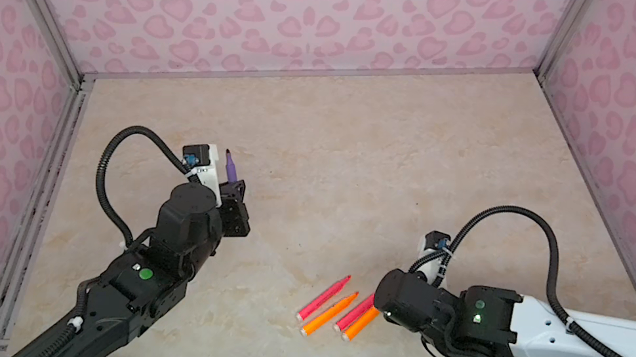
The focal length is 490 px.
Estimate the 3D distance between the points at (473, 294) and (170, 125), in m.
0.762
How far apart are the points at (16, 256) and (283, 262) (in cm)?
53.7
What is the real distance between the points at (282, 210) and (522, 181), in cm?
51.0
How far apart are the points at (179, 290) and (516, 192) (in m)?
0.745
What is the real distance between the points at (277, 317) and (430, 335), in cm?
31.8
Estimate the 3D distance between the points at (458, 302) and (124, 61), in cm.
95.2
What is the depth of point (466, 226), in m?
0.726
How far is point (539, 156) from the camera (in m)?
1.070
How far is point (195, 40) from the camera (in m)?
1.191
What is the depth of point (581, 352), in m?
0.496
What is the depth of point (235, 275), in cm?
90.7
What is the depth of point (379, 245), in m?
0.943
